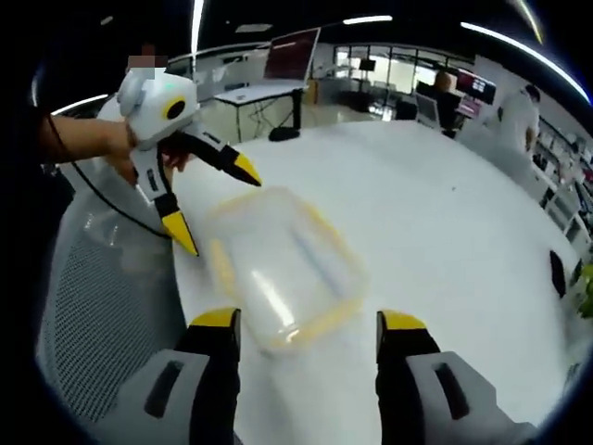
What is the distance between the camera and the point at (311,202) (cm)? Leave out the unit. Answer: 33.0
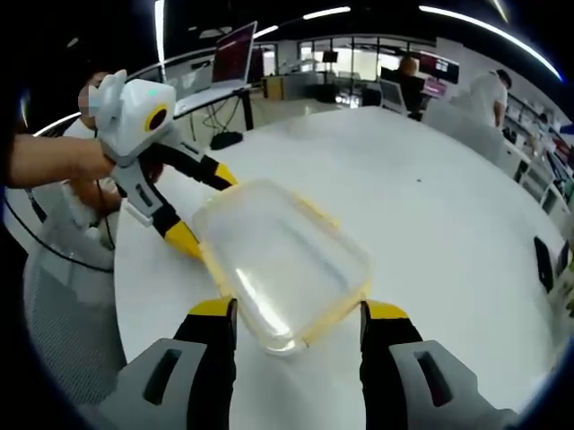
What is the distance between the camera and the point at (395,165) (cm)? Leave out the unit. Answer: 37.4
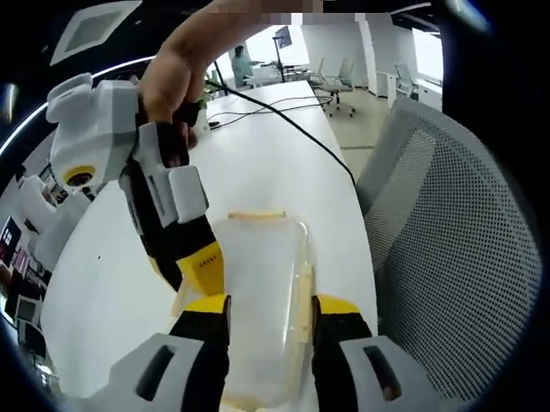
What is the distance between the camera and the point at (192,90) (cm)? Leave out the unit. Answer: 11.9
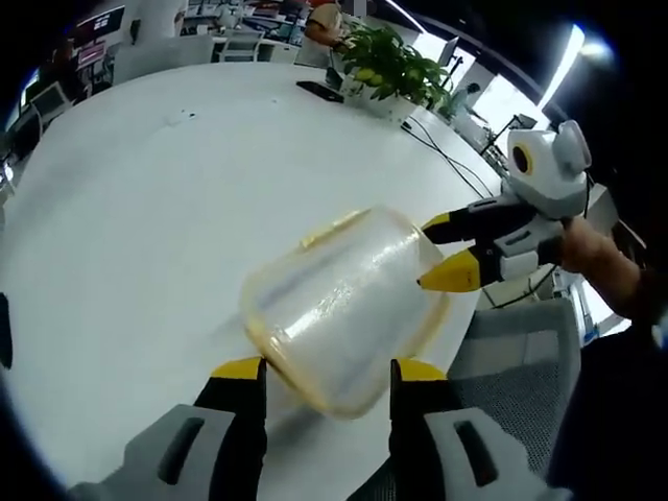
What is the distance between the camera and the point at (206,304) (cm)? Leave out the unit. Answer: 16.5
